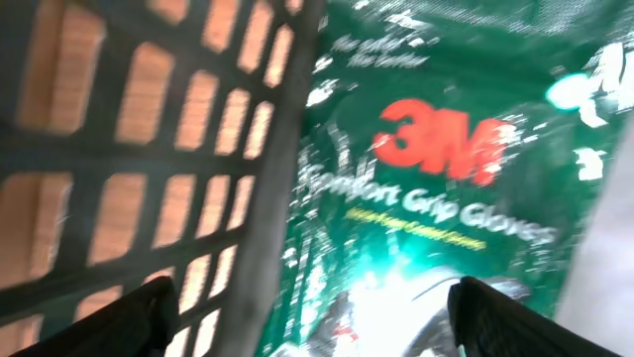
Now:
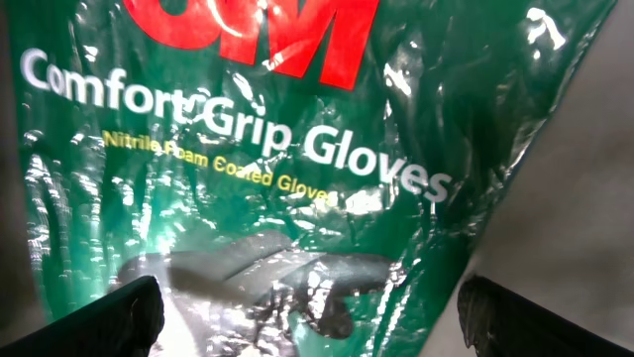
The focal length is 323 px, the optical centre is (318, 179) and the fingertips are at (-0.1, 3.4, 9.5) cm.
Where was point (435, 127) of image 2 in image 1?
[536, 202]
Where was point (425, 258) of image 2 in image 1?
[543, 276]
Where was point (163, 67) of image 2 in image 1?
[389, 179]
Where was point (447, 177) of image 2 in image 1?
[553, 228]
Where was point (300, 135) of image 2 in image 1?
[462, 208]
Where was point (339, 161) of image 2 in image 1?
[486, 222]
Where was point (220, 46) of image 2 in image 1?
[422, 164]
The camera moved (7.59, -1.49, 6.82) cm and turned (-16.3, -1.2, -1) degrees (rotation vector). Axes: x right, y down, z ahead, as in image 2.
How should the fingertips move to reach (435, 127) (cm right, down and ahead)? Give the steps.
Same point in image 1: (536, 202)
Lens distortion: small
With the camera's turn undone = (536, 202) rotated by (16.3, 1.2, 1) degrees = (551, 113)
Disparity in x = 551 − 435 = 116 px
Pixels from centre = 551 − 318 = 233 px
Depth = (focal length × move right − pixels from centre × move ahead) ÷ disparity = (323 × 7.59 − 233 × 6.82) ÷ 116 = (2451.57 − 1589.06) ÷ 116 = 862.51 ÷ 116 = 7.4 cm
Right of the camera = (x − centre x) × depth ÷ focal length = (435 − 318) × 7.4 ÷ 323 = 2.7 cm
Down from the camera = (y − centre y) × depth ÷ focal length = (127 − 179) × 7.4 ÷ 323 = -1.2 cm
Offset = (right, down, depth) − fingertips = (2.7, -1.2, 7.4) − (-0.1, 3.4, 9.5) = (2.8, -4.6, -2.1) cm
Between the fingers? no
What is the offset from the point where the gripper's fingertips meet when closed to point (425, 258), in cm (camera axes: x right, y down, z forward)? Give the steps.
Same point in image 1: (543, 276)
Lens distortion: small
With the camera's turn undone = (543, 276) rotated by (16.3, 1.2, 1) degrees = (542, 186)
Disparity in x = 542 − 425 = 117 px
Pixels from centre = 542 − 318 = 224 px
Depth = (focal length × move right − pixels from centre × move ahead) ÷ disparity = (323 × 7.59 − 224 × 6.82) ÷ 117 = (2451.57 − 1527.68) ÷ 117 = 923.89 ÷ 117 = 7.9 cm
Right of the camera = (x − centre x) × depth ÷ focal length = (425 − 318) × 7.9 ÷ 323 = 2.6 cm
Down from the camera = (y − centre y) × depth ÷ focal length = (258 − 179) × 7.9 ÷ 323 = 1.9 cm
Offset = (right, down, depth) − fingertips = (2.6, 1.9, 7.9) − (-0.1, 3.4, 9.5) = (2.7, -1.5, -1.6) cm
Between the fingers? no
